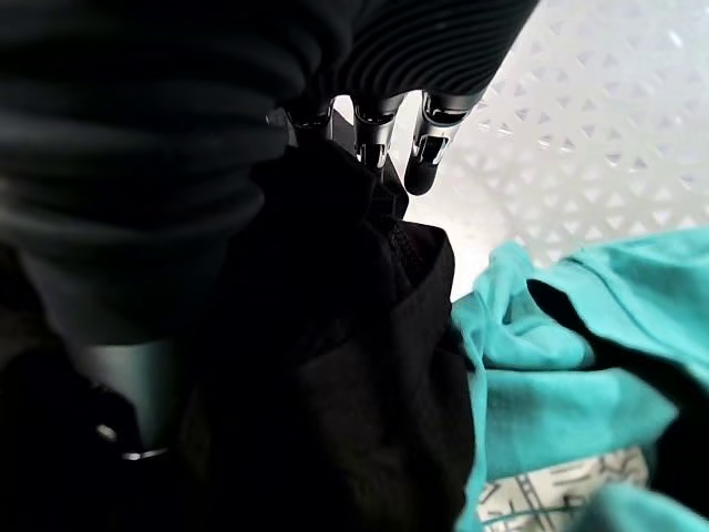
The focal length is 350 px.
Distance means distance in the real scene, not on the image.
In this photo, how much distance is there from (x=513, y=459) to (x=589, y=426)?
0.105ft

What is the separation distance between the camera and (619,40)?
16.5cm

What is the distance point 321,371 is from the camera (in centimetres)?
9.4

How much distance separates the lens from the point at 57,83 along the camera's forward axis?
0.043 meters

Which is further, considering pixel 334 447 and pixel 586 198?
pixel 586 198

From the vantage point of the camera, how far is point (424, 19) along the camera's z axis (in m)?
0.070

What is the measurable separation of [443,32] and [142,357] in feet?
0.305

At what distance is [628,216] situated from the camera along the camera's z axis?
18.4 cm

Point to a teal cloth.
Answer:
(553, 366)

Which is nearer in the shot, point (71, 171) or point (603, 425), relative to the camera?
point (71, 171)

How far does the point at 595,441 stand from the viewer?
134mm

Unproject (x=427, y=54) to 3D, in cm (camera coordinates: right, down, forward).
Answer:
(2.0, -5.1, 8.0)

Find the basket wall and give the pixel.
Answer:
[576, 111]

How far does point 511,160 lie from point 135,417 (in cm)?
22.0

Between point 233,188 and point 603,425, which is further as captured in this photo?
point 603,425

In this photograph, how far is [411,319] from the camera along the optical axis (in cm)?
10.4

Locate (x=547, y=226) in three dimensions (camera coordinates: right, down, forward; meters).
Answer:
(0.122, -0.032, 0.205)

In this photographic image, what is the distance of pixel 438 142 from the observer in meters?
0.133

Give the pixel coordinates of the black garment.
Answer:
[355,366]
